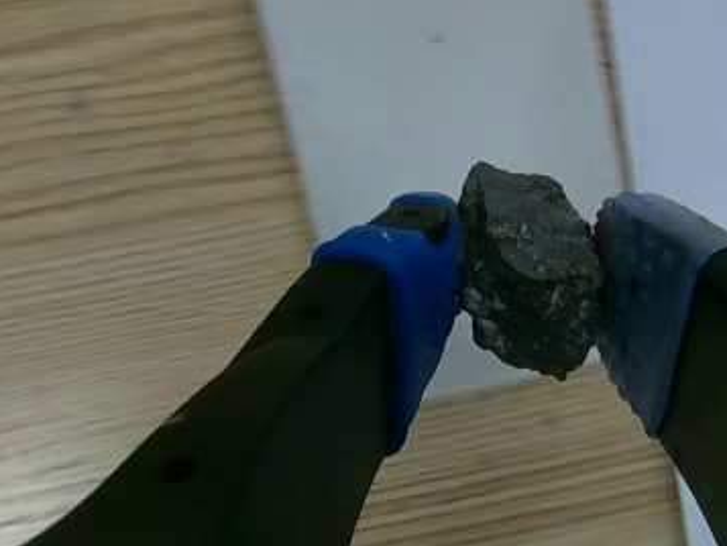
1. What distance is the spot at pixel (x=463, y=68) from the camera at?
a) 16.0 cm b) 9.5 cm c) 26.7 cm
a) 16.0 cm
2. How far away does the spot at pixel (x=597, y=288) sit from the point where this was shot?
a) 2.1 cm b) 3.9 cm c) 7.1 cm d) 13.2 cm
d) 13.2 cm
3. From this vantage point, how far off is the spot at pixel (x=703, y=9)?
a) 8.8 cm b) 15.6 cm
b) 15.6 cm
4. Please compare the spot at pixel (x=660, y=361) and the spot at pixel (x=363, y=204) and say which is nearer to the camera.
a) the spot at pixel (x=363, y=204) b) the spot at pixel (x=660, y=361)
b) the spot at pixel (x=660, y=361)
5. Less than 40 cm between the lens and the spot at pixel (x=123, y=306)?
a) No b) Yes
b) Yes
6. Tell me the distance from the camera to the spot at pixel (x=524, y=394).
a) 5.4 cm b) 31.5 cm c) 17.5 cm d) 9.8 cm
c) 17.5 cm
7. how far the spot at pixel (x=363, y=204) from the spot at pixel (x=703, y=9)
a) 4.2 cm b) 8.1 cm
b) 8.1 cm
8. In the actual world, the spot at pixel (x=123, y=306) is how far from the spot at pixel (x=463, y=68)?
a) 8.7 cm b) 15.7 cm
a) 8.7 cm
